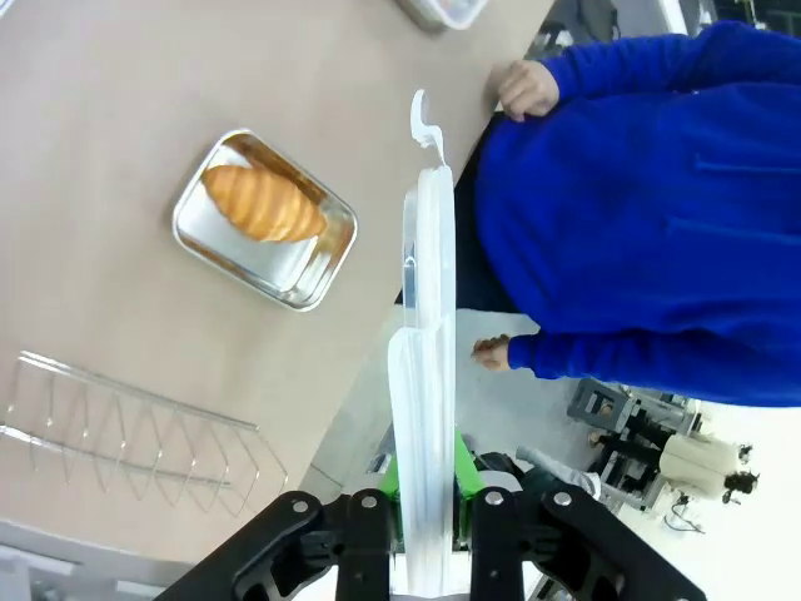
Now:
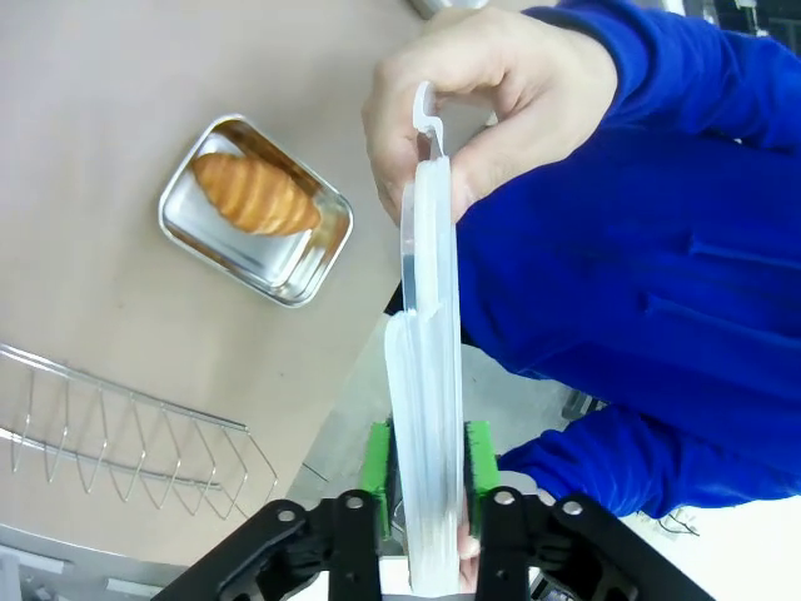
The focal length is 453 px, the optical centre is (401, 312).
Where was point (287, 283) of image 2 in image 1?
[295, 288]
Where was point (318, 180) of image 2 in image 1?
[323, 189]
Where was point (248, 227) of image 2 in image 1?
[257, 235]
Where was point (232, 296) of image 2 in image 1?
[242, 301]
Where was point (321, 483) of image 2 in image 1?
[329, 484]
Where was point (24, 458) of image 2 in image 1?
[44, 460]
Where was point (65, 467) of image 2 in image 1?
[83, 468]
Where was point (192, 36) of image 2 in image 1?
[199, 52]
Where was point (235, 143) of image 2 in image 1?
[244, 155]
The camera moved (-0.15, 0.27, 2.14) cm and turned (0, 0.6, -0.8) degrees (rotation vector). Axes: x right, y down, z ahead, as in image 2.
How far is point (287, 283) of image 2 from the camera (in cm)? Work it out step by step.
In image 1: (295, 288)
Lens distortion: small
With the camera's turn undone = (295, 288) rotated by (0, -0.6, 0.8) degrees = (290, 286)
Shift in x = 290 - 287 = 3 px, too small to triangulate
Estimated depth ~ 49.7 cm
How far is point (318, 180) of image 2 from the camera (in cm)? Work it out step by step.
In image 1: (323, 189)
Lens distortion: small
With the camera's turn undone = (323, 189) rotated by (0, -0.6, 0.8) degrees = (320, 188)
Shift in y = 188 - 180 = 8 px, too small to triangulate
Estimated depth ~ 43.0 cm
